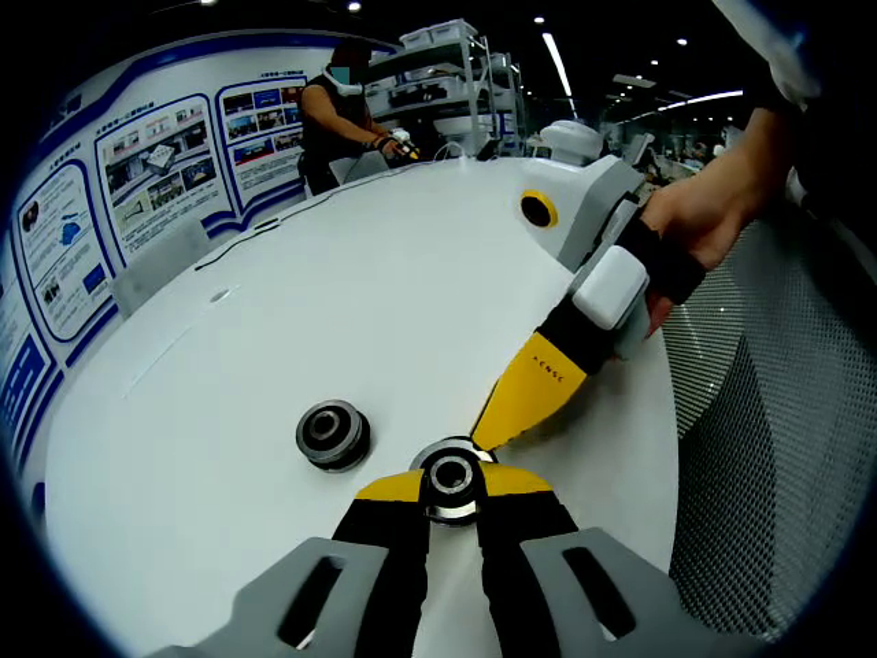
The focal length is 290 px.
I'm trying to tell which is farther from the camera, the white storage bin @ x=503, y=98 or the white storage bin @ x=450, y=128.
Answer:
the white storage bin @ x=450, y=128
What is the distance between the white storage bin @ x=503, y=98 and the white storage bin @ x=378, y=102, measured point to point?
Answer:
about 133.6cm
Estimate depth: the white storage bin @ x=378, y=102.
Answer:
about 193.7cm
